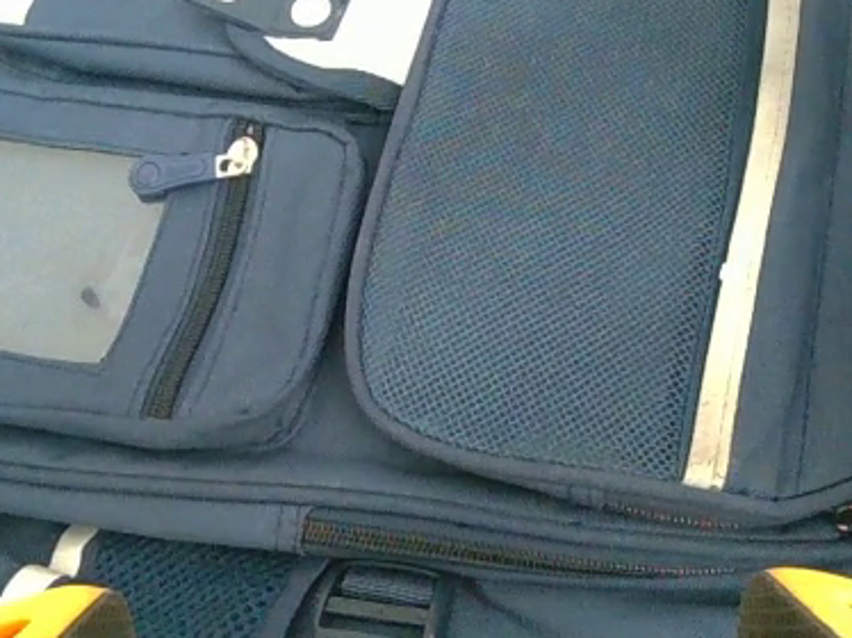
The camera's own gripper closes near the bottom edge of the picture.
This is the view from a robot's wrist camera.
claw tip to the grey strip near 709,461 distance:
124 mm
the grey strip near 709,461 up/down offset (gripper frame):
49 mm down
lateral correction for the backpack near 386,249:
left
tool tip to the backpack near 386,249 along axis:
143 mm
